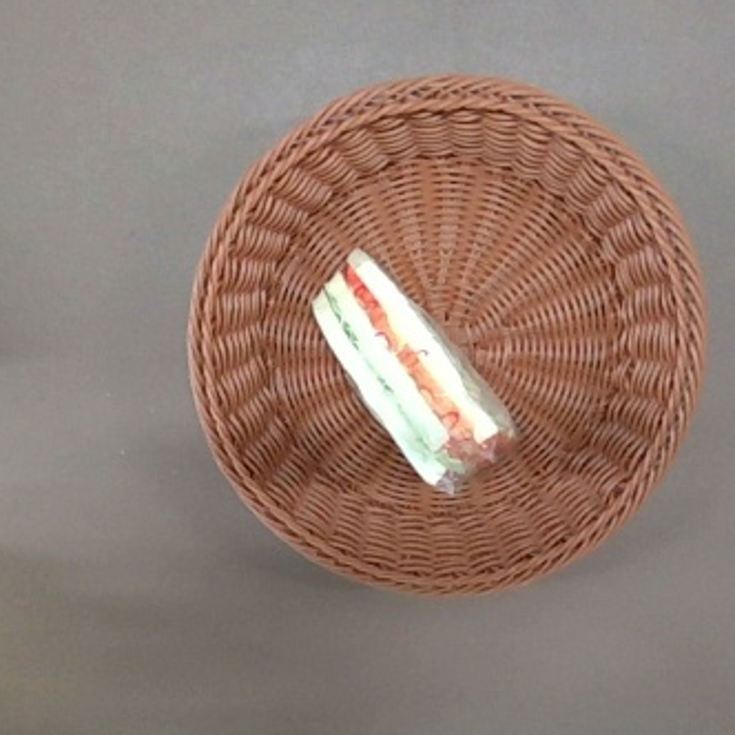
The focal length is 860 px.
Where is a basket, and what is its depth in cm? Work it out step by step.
Pixel: (266, 466)
Edges: (189, 335), (705, 335)
Size in pixels = 705 - 189 = 516 px
Actual size ≈ 28.9 cm
Distance = focal length * actual size / size in pixels = 860 * 28.9 / 516 = 48.2 cm
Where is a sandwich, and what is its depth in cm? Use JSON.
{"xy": [412, 370], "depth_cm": 44.8}
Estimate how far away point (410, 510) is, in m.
0.556
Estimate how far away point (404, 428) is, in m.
0.441
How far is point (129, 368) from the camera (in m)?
0.552
